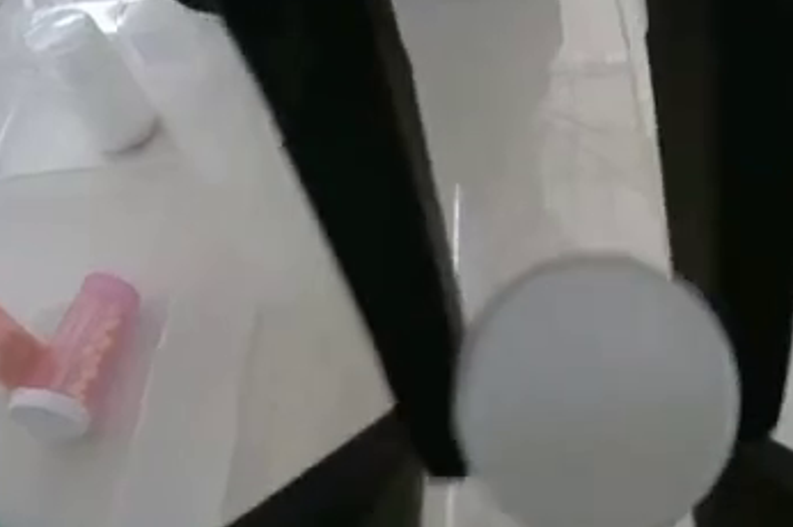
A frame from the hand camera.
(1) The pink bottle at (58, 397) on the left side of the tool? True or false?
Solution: true
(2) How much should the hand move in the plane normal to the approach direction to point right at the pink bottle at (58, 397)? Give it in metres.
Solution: left: 0.16 m / down: 0.06 m
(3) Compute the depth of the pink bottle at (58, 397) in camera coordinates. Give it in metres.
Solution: 0.26 m
